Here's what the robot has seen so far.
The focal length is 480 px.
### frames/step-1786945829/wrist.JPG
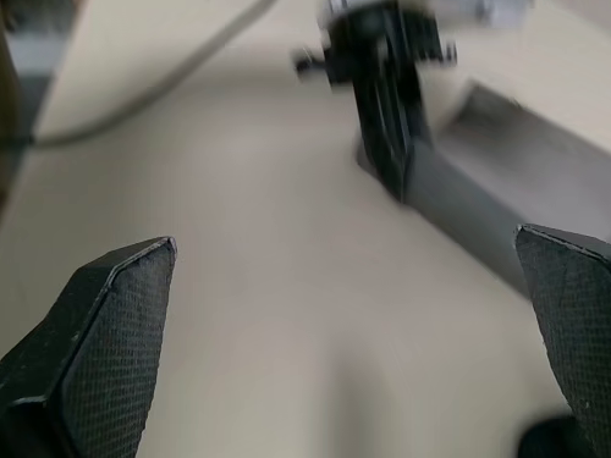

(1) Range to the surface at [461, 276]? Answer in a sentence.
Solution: Along the camera's viewing axis, the surface at [461, 276] is 25.2 cm out.
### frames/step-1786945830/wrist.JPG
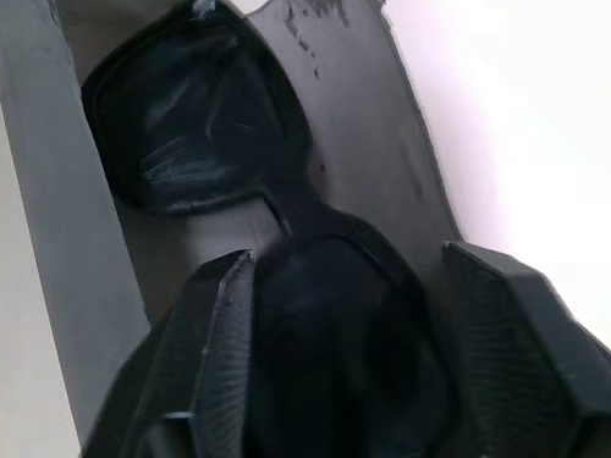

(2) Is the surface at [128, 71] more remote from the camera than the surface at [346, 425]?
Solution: yes
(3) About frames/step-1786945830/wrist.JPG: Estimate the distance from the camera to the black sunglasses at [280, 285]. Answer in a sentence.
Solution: The distance from the camera to the black sunglasses at [280, 285] is 11.8 cm.
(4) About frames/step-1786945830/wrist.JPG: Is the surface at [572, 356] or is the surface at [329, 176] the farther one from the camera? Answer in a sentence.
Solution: In terms of distance to the camera, between the surface at [572, 356] and the surface at [329, 176] the larger belongs to the surface at [329, 176].
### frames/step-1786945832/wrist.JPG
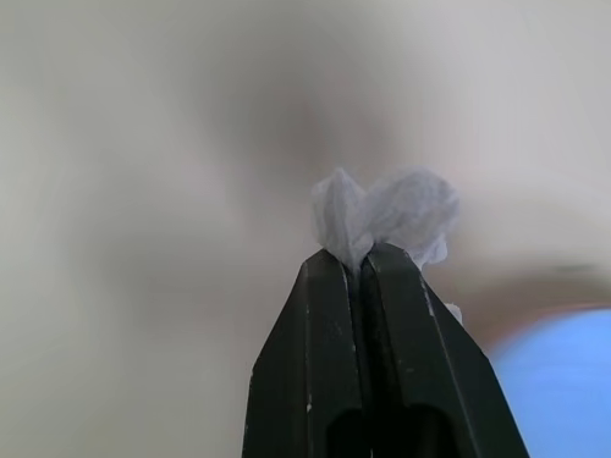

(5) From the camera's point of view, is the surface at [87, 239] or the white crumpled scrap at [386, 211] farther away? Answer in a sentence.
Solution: Of the pair the white crumpled scrap at [386, 211] and the surface at [87, 239], the one farther out is the surface at [87, 239].
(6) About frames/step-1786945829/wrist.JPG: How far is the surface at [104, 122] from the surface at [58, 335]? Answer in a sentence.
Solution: The distance from the surface at [104, 122] to the surface at [58, 335] is 28.3 cm.
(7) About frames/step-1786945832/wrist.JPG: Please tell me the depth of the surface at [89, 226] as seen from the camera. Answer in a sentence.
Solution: The camera sees the surface at [89, 226] at a depth of 11.9 cm.
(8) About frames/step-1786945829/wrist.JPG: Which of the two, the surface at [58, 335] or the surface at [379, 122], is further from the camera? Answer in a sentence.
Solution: Between the surface at [379, 122] and the surface at [58, 335], the one that lies farther from the camera is the surface at [379, 122].
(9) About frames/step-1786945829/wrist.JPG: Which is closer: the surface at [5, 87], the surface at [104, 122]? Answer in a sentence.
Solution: In the depth comparison of the surface at [5, 87] and the surface at [104, 122], the closer one is the surface at [104, 122].
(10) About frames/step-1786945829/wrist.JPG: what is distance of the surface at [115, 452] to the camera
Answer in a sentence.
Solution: The distance between the lens and the surface at [115, 452] is 6.8 cm.
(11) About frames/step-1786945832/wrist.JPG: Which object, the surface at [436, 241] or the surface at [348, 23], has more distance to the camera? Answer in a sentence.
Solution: Of the surface at [436, 241] and the surface at [348, 23], the one with the larger depth is the surface at [348, 23].
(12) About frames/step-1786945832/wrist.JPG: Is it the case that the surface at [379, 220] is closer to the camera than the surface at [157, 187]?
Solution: yes
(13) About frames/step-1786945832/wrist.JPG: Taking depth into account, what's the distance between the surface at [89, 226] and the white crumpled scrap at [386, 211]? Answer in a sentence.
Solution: The segment joining the surface at [89, 226] and the white crumpled scrap at [386, 211] has a length of 7.4 cm.
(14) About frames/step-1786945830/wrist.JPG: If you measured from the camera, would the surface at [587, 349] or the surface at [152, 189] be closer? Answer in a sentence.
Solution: In the depth comparison of the surface at [587, 349] and the surface at [152, 189], the closer one is the surface at [587, 349].
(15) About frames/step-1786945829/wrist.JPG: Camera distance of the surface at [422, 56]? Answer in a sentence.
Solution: In camera coordinates, the surface at [422, 56] has a depth of 26.1 cm.
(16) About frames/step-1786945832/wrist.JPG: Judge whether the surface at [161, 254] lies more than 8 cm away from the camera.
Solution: yes
